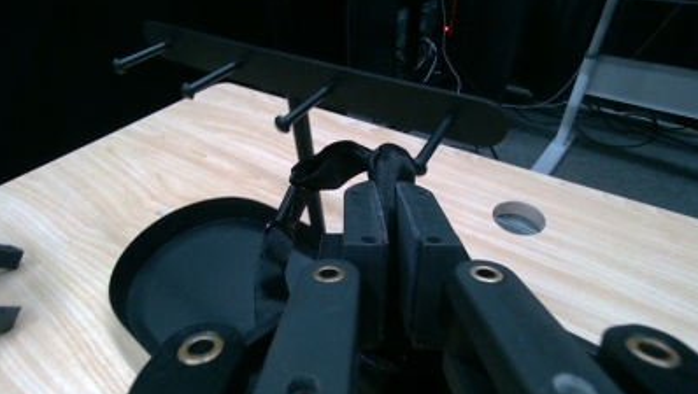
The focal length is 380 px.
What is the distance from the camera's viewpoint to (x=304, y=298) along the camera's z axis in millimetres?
65

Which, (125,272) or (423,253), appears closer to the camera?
(423,253)

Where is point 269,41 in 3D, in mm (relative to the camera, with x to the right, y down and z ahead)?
(-278, -546, 1338)

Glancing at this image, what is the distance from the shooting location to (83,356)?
29.1cm

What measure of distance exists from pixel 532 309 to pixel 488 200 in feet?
1.17

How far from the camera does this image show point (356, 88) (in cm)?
19.2

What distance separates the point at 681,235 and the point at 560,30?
63.20 inches

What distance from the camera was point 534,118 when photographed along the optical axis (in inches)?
69.39

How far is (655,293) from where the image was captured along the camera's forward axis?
299mm

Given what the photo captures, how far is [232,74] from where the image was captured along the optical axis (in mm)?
239

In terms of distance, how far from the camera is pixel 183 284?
33.6 cm

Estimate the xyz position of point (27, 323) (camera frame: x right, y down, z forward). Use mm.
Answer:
(-269, 106, 318)

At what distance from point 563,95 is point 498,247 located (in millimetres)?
1691

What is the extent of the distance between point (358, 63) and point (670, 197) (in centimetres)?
121.1

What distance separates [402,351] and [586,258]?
1.024 feet

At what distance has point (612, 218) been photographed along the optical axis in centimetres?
36.7

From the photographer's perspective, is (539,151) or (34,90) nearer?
(34,90)

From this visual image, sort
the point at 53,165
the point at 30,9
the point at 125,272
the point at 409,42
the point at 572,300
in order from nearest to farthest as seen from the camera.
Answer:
the point at 572,300 → the point at 125,272 → the point at 53,165 → the point at 30,9 → the point at 409,42

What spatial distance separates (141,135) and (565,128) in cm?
147.2

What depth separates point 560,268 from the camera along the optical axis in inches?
12.73

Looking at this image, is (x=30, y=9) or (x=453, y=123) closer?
(x=453, y=123)

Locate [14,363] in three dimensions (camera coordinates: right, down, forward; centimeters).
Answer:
(-25.5, 12.7, 29.1)

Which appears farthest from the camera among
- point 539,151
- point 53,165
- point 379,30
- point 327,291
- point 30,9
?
point 539,151
